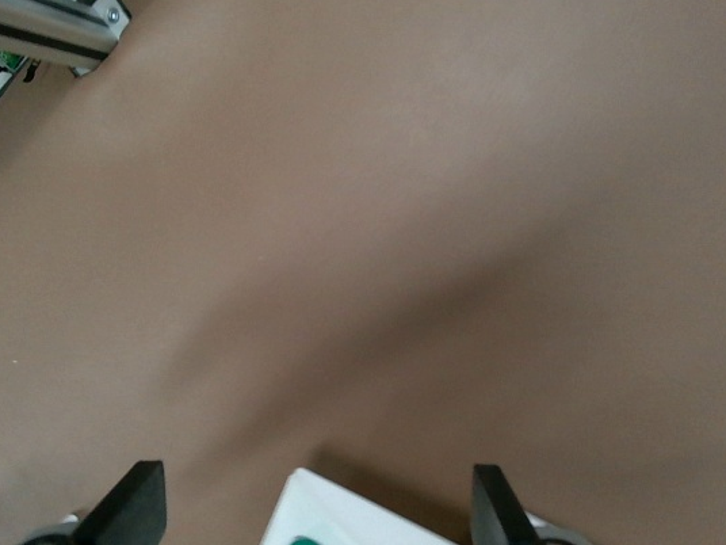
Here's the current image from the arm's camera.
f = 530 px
<question>How far into the scene is the surface at 314,486, counting from the camera, in inches? Return JSON.</question>
<answer>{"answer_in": 17.7}</answer>
<question>How far into the scene is the surface at 561,172, counting from the camera, in inches? Return JSON.</question>
<answer>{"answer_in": 16.7}</answer>
<question>How far into the scene is the surface at 67,349, counting from the camera, in inches? Return JSON.</question>
<answer>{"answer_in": 22.0}</answer>
